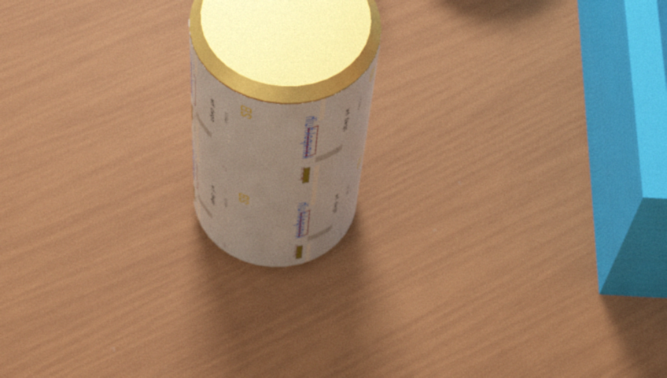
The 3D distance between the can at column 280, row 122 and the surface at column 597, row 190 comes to 16.8 cm.
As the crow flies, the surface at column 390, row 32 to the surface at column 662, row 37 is 12.1 cm.
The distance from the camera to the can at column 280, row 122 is 51.9 cm.
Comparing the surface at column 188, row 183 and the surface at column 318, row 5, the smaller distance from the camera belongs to the surface at column 318, row 5.
